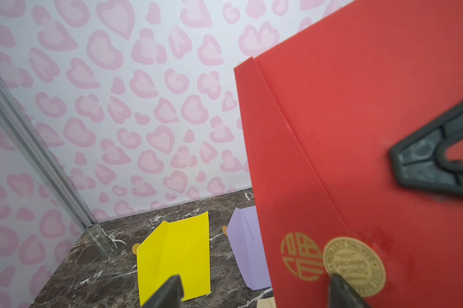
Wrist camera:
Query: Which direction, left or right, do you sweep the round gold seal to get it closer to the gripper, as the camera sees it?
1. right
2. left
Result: 2
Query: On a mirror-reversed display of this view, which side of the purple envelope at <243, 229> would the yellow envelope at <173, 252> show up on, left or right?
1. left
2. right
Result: 2
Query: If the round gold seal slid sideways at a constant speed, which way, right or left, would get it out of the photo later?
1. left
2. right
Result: 1
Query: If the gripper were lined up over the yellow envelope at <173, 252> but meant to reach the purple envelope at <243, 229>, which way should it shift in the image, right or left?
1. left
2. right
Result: 2
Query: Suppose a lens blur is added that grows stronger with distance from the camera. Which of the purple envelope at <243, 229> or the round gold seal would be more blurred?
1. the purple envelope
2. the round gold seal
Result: 1
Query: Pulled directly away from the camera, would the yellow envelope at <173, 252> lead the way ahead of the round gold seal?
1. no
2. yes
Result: 2
